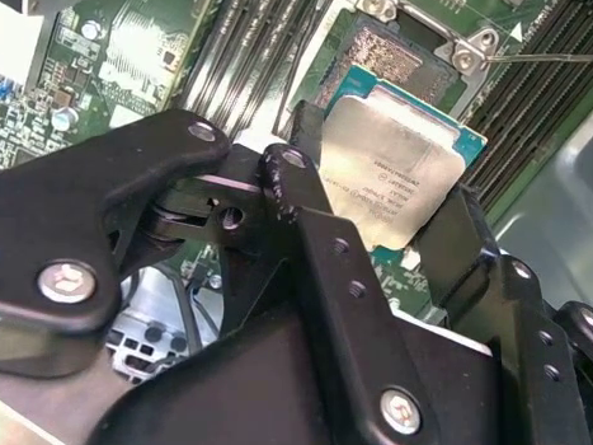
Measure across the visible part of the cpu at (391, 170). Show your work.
Physical size ≈ 4.2 cm
Endpoints: (322, 128), (443, 202)
Size in the image = √((443 - 322)² + (202 - 128)²) = 142 px
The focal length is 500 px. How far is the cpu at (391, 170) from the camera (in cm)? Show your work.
Depth = focal length × physical size / size in the image = 500 × 4.2 / 142 = 14.8 cm
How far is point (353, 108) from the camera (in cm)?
13.5
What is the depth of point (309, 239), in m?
0.083
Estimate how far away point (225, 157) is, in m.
0.106
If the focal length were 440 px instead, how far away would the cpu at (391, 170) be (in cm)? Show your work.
Depth = focal length × physical size / size in the image = 440 × 4.2 / 142 = 13.0 cm
